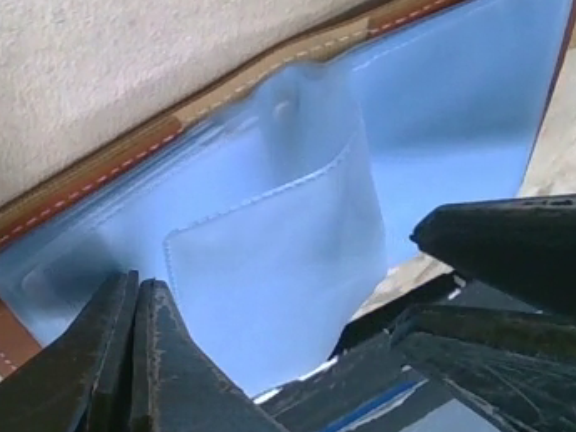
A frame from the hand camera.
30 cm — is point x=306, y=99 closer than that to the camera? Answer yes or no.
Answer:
Yes
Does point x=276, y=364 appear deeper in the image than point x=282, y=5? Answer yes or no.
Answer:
Yes
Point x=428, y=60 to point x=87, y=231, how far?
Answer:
8.1 cm
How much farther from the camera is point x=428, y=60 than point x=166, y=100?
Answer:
2.4 cm
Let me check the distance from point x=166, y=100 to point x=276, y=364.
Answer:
9.1 cm
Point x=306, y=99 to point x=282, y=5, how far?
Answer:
2.0 cm
